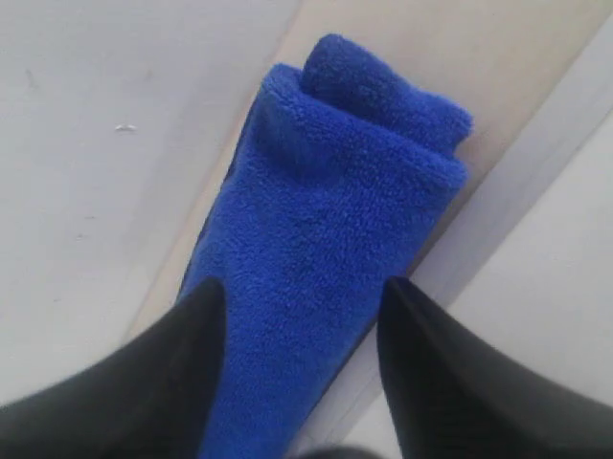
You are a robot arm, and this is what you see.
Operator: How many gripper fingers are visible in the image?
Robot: Two gripper fingers are visible.
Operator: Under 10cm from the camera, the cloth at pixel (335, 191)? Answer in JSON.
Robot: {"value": false}
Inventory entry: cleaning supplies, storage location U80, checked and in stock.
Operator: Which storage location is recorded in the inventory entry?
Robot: Storage location U80
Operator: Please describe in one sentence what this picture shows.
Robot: A folded blue cloth lies across a beige strip between pale surfaces, with the dark, blurred fingers of a gripper at the lower edge of the view.
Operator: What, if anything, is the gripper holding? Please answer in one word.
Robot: Nothing
